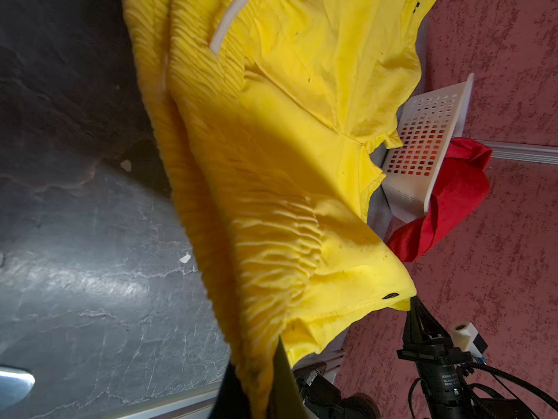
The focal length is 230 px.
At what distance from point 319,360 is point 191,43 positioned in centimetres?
65.8

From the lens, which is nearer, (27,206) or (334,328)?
(27,206)

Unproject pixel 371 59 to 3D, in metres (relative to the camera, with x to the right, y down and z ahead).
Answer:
(0.113, -0.174, 0.305)

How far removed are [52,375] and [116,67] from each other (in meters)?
0.165

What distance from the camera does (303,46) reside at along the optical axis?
0.203 m

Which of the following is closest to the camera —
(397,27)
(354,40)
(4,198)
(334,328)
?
(4,198)

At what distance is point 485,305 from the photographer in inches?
27.20

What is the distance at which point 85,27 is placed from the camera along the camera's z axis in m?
0.099

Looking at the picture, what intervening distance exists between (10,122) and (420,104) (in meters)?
0.638

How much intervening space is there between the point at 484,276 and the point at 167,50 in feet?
2.951

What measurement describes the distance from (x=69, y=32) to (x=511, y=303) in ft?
3.106

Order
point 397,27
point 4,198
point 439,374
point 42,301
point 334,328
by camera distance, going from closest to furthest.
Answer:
point 4,198 → point 42,301 → point 334,328 → point 397,27 → point 439,374

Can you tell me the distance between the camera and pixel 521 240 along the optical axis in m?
0.711

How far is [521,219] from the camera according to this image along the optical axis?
28.61 inches

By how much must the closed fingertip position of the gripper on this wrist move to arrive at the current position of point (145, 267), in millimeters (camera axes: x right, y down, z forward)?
(-82, -13, 61)

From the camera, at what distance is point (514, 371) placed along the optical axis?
62.8 centimetres

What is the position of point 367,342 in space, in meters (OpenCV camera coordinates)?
(0.271, 0.386, 0.767)

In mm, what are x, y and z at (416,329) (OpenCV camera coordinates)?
(247, 204, 457)

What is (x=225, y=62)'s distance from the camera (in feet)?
0.458

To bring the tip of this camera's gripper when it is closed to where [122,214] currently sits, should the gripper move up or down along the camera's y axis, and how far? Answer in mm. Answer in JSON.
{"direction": "up", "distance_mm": 48}

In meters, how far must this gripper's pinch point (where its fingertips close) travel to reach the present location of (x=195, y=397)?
0.205

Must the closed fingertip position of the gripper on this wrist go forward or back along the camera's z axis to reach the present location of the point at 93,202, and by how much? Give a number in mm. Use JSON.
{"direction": "forward", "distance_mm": 25}

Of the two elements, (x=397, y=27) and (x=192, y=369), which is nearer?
(x=192, y=369)

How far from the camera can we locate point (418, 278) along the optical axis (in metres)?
0.774

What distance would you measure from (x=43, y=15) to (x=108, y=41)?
0.078 feet

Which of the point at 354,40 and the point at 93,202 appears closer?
the point at 93,202

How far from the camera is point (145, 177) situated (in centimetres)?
13.9
